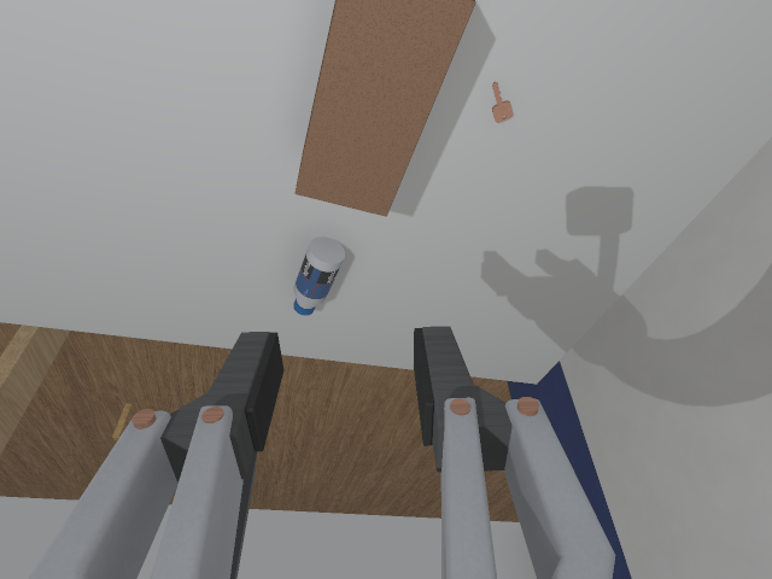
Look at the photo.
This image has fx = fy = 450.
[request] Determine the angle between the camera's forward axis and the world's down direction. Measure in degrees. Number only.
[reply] 48
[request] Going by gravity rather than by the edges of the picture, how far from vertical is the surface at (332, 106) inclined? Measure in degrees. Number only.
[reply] 90
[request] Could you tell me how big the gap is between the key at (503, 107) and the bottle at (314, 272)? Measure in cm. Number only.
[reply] 23.2
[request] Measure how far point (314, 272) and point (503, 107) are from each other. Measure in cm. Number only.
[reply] 28.2
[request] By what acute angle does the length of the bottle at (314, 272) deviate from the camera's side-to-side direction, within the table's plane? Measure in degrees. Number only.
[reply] 68
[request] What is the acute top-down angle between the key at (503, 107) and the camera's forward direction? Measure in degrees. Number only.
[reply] 23
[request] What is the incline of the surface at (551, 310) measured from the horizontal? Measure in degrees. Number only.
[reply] 0
